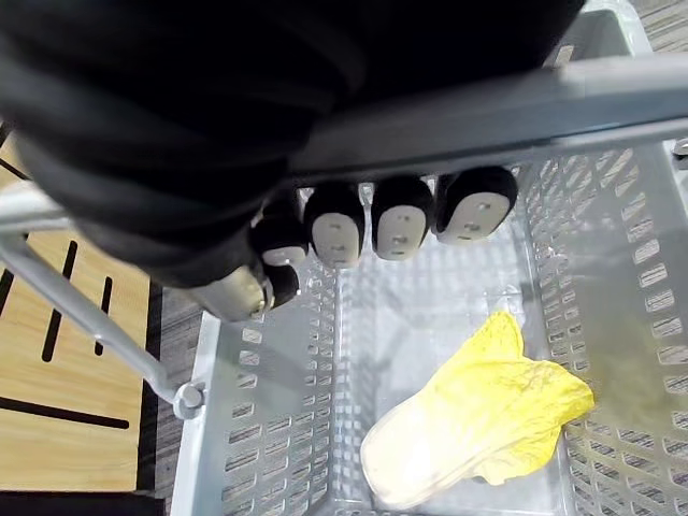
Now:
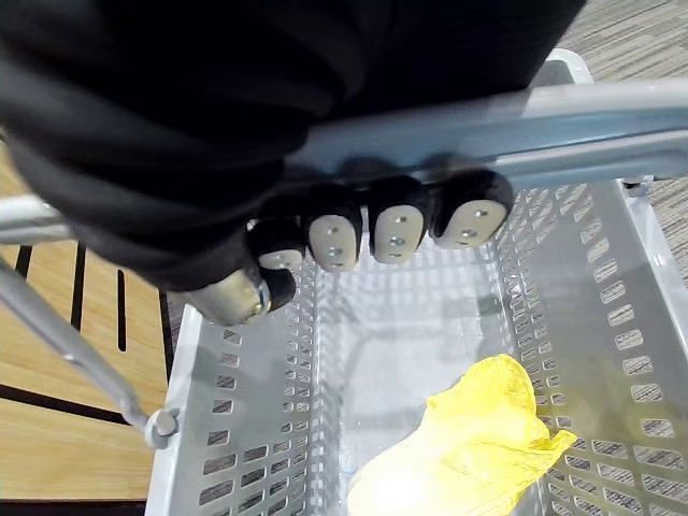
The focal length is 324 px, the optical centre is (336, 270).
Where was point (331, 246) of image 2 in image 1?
moved
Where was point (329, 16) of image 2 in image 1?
on the gripper
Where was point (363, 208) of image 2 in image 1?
on the gripper
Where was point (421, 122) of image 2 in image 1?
moved
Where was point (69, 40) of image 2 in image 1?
on the gripper
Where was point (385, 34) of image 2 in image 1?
on the gripper
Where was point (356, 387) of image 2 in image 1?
hidden
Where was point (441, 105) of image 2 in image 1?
on the gripper
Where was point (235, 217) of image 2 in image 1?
on the gripper
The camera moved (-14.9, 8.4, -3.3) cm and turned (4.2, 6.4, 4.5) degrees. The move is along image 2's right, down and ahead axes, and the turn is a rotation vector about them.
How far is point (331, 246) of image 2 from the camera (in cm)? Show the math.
Match in image 1: it moved, so can't triangulate
Depth ≈ 9.5 cm
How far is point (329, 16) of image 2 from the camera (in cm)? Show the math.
Match in image 1: it moves with the camera, so can't triangulate
Depth ≈ 4.3 cm
